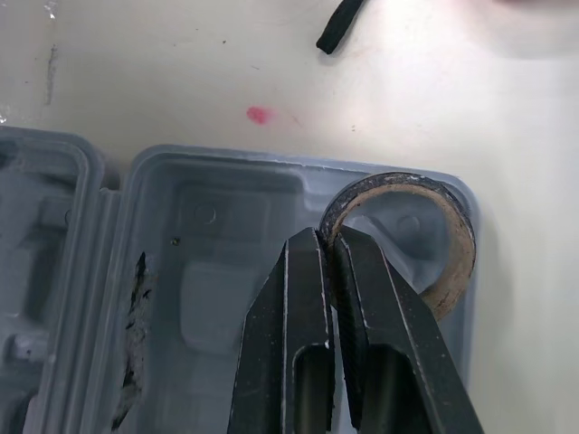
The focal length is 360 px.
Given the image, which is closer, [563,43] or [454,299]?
[454,299]

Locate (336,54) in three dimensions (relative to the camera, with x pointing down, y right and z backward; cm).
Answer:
(-6.5, 1.8, -14.0)

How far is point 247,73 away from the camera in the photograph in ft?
0.466

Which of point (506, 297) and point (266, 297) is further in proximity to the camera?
point (506, 297)

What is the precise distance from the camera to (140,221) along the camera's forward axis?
4.90 inches

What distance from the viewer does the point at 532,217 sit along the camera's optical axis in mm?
131

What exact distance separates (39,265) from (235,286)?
7.5cm

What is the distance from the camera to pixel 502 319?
12.7cm

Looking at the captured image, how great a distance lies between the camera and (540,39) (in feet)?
0.449

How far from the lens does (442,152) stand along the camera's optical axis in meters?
0.134

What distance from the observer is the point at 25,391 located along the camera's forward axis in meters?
0.130

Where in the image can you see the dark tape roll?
(445, 242)

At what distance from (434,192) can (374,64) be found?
0.073 meters

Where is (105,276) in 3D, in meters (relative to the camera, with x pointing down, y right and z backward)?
(0.020, -0.065, -0.123)

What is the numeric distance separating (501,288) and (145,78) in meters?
0.161

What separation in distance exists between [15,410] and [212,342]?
7.7cm

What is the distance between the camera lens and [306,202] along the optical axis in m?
0.130
